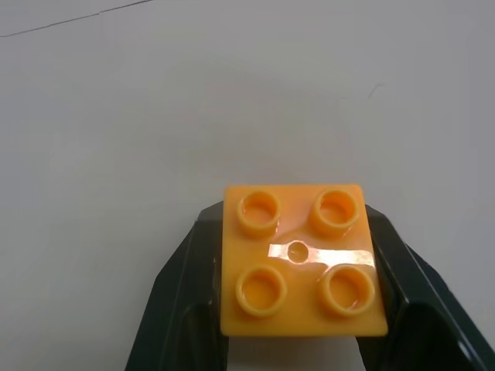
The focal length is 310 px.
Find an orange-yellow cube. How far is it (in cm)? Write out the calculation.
Position in the image: (302, 259)
Endpoints: (222, 260), (374, 260)
Apparent size = 374 - 222 = 152 px
True size ~ 3.4 cm
Distance = focal length * true size / apparent size = 310 * 3.4 / 152 = 6.9 cm
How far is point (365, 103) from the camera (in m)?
0.126
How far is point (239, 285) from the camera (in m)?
0.062
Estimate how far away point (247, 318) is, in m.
0.063
